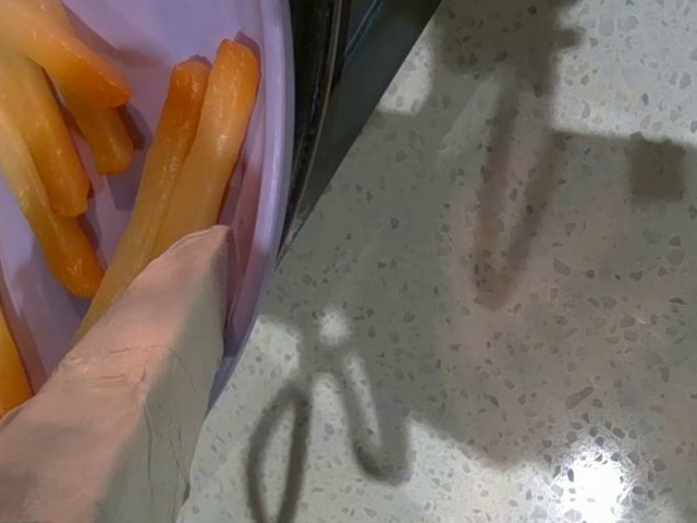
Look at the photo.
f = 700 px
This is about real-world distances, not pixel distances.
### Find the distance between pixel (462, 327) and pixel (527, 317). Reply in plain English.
distance from pixel (462, 327) to pixel (527, 317) is roughly 0.020 meters

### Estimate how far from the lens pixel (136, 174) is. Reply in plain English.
In this image, the depth of pixel (136, 174) is roughly 0.158 meters.

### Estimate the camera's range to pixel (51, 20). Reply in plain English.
The estimated depth of pixel (51, 20) from the camera is 0.150 meters.

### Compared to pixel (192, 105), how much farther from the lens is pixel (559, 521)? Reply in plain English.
In this image, pixel (559, 521) is behind pixel (192, 105) by roughly 0.061 meters.

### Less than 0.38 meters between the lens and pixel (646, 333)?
Yes

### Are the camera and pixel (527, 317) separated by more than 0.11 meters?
Yes

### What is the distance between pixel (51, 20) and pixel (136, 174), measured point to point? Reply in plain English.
Pixel (51, 20) and pixel (136, 174) sit about 0.034 meters from each other.

